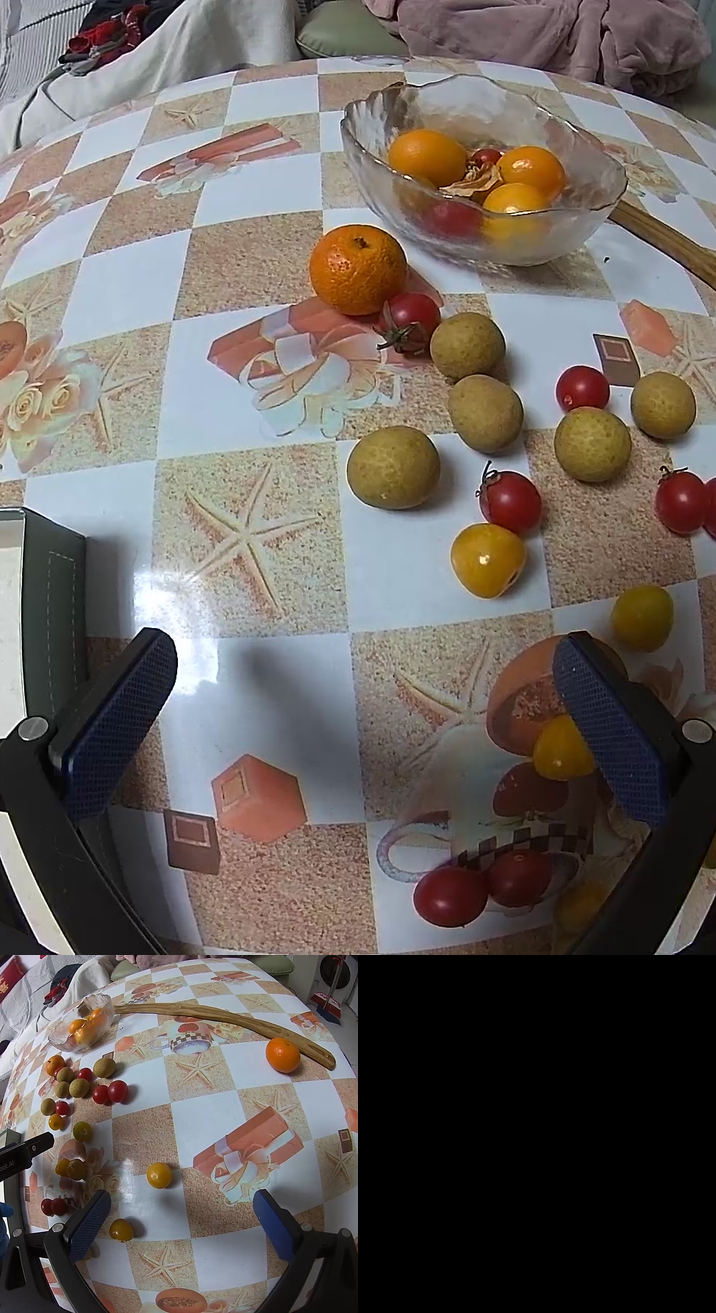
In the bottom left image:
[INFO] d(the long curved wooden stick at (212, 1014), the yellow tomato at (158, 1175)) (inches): 8
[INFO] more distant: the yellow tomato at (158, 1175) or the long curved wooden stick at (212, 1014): long curved wooden stick
